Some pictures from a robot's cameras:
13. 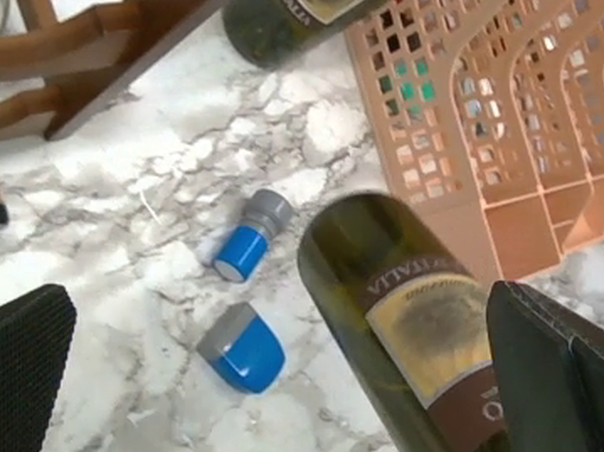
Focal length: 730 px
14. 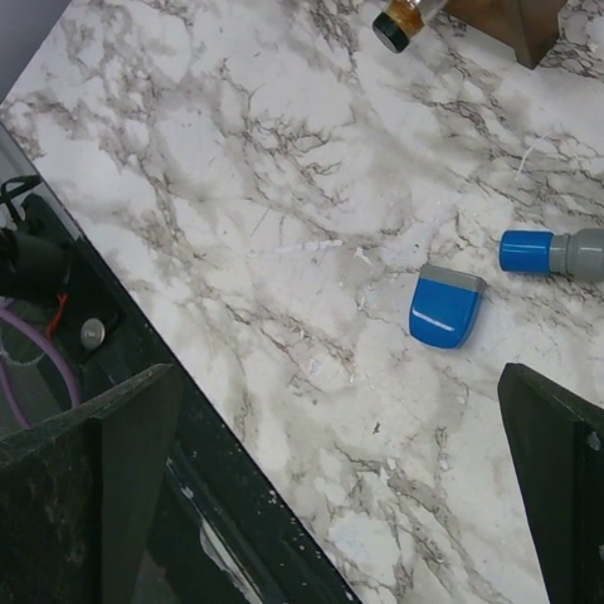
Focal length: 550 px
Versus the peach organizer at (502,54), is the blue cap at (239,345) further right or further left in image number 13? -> Left
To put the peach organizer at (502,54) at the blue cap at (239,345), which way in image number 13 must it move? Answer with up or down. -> Down
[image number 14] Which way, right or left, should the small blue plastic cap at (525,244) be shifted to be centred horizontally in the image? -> Left
